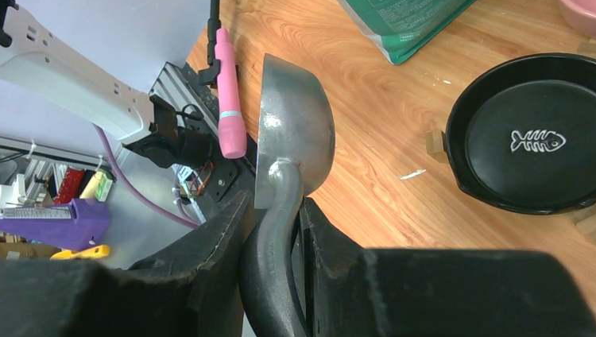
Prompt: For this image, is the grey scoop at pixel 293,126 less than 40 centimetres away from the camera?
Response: yes

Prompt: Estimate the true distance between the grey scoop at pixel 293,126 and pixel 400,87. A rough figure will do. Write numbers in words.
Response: twenty-eight centimetres

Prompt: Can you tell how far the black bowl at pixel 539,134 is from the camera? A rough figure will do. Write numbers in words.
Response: twenty-eight centimetres

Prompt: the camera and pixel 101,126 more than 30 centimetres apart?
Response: yes

